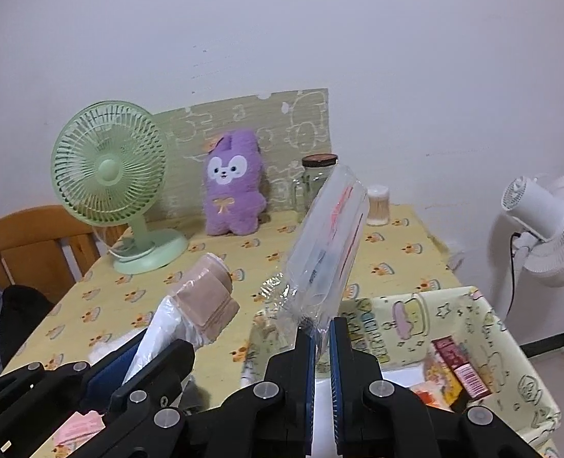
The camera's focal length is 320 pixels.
real distance the spot at pixel (71, 137) to the spot at pixel (116, 310): 0.290 metres
excess range of the spot at pixel (447, 107) relative to the spot at pixel (116, 310): 0.163 metres
depth offset the spot at pixel (308, 190) relative to the spot at pixel (145, 207): 0.081 metres
depth reading for the spot at pixel (71, 137): 0.415 metres
